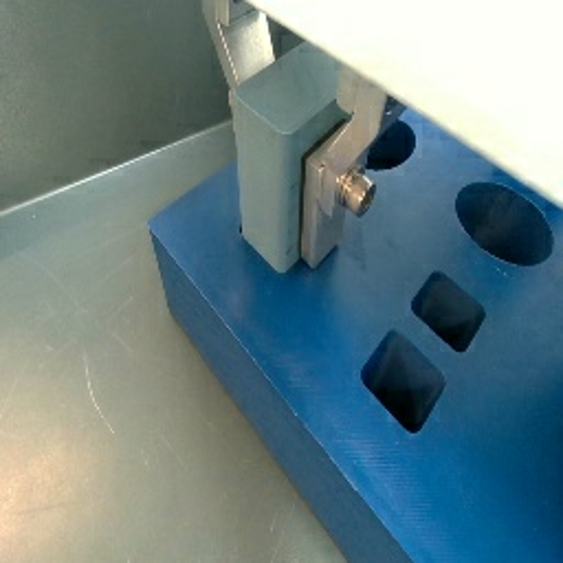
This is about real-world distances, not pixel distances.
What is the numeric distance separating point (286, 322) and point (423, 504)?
0.205 feet

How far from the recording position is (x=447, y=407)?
111 millimetres

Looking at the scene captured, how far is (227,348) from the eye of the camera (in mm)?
138

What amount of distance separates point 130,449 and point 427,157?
0.600 ft

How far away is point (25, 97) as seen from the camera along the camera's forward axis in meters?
0.211

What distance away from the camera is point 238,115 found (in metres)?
0.111

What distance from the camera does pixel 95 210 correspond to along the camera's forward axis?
229 millimetres

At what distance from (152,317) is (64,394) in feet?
0.162

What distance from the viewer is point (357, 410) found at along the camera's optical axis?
11.2 cm

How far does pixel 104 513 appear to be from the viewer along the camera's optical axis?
5.51 inches

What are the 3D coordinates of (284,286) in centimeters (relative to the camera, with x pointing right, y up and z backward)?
(0.4, -0.2, -13.9)

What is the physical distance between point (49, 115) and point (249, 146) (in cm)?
18.1

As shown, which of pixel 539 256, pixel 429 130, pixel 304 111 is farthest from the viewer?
pixel 429 130

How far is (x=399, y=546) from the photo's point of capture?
93mm

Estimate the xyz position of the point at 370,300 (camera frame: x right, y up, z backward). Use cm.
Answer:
(3.8, -0.6, -13.6)

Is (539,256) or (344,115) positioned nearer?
(344,115)

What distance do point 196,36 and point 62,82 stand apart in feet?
0.307

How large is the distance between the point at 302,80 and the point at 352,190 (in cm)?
3.2

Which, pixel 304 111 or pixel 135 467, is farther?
pixel 135 467

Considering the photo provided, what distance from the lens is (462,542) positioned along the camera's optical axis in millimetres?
92

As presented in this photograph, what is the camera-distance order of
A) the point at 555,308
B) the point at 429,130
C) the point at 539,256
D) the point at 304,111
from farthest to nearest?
the point at 429,130, the point at 539,256, the point at 555,308, the point at 304,111

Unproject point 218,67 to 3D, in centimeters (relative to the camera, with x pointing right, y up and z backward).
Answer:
(-4.4, 12.5, -26.6)

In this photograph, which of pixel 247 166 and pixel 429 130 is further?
pixel 429 130
